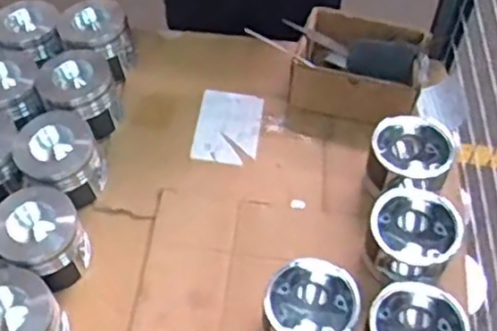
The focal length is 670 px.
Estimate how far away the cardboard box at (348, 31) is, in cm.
107.5
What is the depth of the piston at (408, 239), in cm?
88.7
